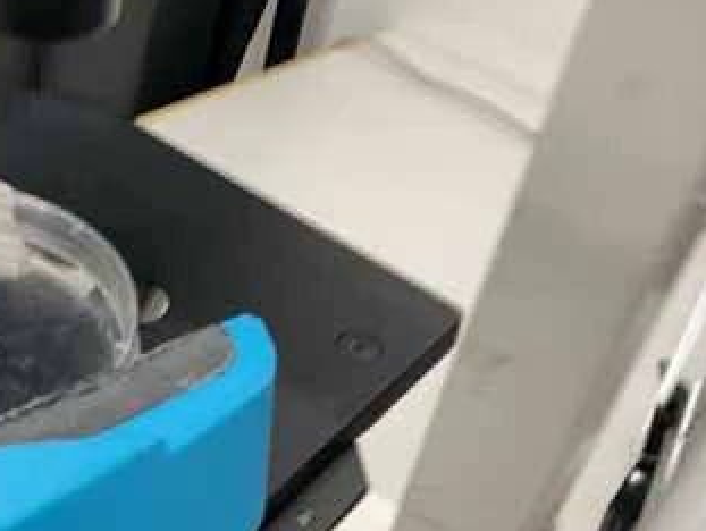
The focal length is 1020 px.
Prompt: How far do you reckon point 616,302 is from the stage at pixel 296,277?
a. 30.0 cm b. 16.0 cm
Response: b

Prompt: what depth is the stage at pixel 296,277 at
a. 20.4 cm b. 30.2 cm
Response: b

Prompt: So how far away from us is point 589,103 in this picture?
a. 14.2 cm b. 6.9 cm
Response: a

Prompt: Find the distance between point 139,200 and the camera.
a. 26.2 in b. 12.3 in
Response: b

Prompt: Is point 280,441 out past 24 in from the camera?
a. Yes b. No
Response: b

